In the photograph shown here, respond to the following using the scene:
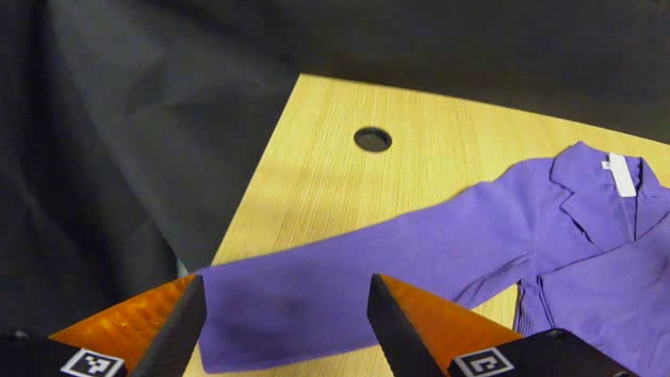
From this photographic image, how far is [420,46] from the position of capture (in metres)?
0.481

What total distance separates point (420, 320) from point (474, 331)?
0.022 m

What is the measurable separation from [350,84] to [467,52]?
213 mm

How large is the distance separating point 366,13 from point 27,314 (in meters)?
0.801

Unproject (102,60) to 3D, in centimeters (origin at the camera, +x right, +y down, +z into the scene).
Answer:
(-42.6, -25.9, 48.0)

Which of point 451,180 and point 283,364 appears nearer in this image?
point 283,364

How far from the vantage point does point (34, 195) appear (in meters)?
0.432

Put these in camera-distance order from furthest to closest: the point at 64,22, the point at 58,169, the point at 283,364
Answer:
the point at 58,169, the point at 64,22, the point at 283,364

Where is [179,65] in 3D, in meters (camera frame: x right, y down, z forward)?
(-0.283, -0.252, 0.540)

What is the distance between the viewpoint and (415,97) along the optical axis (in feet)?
1.868

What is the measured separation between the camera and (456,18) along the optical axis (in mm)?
419

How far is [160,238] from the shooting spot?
788 millimetres

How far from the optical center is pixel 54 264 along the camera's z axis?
18.27 inches

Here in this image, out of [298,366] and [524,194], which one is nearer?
[298,366]

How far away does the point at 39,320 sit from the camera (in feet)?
1.299

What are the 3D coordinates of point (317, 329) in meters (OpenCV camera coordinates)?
(-0.011, 0.158, 0.310)

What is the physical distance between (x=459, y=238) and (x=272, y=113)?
411 mm

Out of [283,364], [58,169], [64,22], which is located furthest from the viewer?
[58,169]

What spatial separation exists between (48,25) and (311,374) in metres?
0.706

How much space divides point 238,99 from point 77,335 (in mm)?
567

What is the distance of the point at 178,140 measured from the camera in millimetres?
603

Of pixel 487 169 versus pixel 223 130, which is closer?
pixel 487 169

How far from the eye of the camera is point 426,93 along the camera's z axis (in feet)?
1.895
